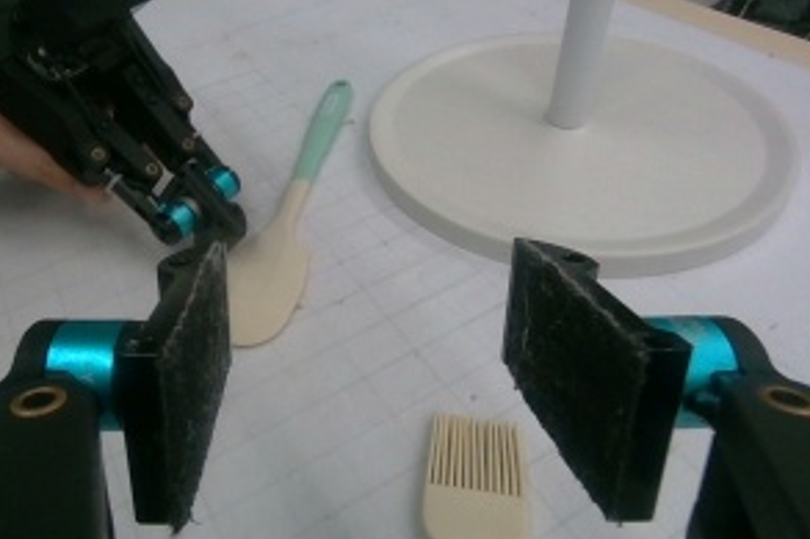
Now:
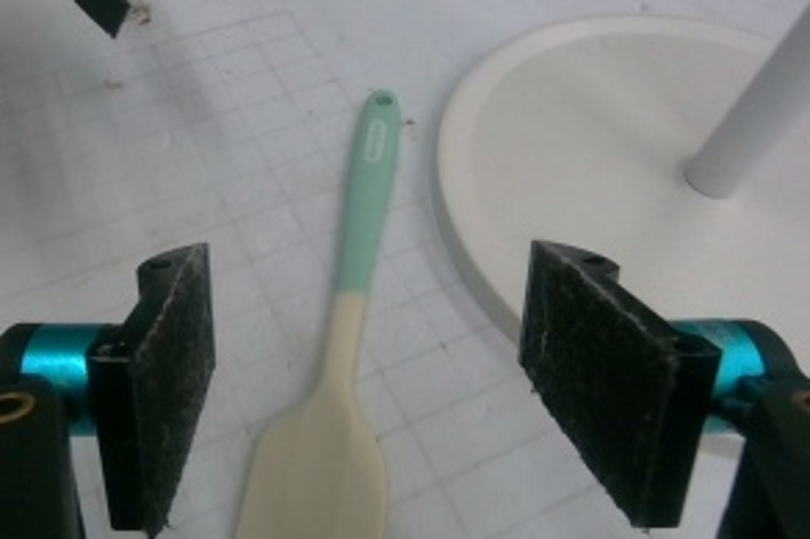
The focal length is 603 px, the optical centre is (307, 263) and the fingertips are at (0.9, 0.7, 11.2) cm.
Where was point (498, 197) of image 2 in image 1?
[417, 151]
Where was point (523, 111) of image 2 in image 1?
[429, 101]
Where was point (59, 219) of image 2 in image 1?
[101, 231]
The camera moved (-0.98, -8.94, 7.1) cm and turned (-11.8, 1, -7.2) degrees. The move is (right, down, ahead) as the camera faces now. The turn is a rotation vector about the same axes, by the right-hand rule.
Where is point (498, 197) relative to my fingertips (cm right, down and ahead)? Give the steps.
In image 1: (417, 151)
Lens distortion: small
Without the rotation = (417, 151) rotated by (11.8, -1, 7.2) degrees = (434, 32)
Disparity in y = 32 - 197 = -165 px
Pixels from centre = 32 - 263 = -231 px
Depth = (focal length · move down - pixels from centre · move ahead) / disparity = (603 · (-8.94) - (-231) · 7.1) / (-165) = (-5390.82 - (-1640.1)) / (-165) = -3750.72 / (-165) = 22.7 cm
Right of the camera = (x - centre x) · depth / focal length = (498 - 307) · 22.7 / 603 = 7.2 cm
Down from the camera = (y - centre y) · depth / focal length = (197 - 263) · 22.7 / 603 = -2.5 cm
Offset = (right, down, depth) - fingertips = (7.2, -2.5, 22.7) - (0.9, 0.7, 11.2) = (6.3, -3.2, 11.5) cm
Between the fingers? no
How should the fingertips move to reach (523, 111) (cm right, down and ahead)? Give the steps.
In image 1: (429, 101)
Lens distortion: small
Without the rotation = (429, 101) rotated by (11.8, -1, 7.2) degrees = (456, -23)
Disparity in y = -23 - 111 = -134 px
Pixels from centre = -23 - 263 = -286 px
Depth = (focal length · move down - pixels from centre · move ahead) / disparity = (603 · (-8.94) - (-286) · 7.1) / (-134) = (-5390.82 - (-2030.6)) / (-134) = -3360.22 / (-134) = 25.1 cm
Right of the camera = (x - centre x) · depth / focal length = (523 - 307) · 25.1 / 603 = 9.0 cm
Down from the camera = (y - centre y) · depth / focal length = (111 - 263) · 25.1 / 603 = -6.3 cm
Offset = (right, down, depth) - fingertips = (9.0, -6.3, 25.1) - (0.9, 0.7, 11.2) = (8.1, -7.0, 13.9) cm
Between the fingers? no
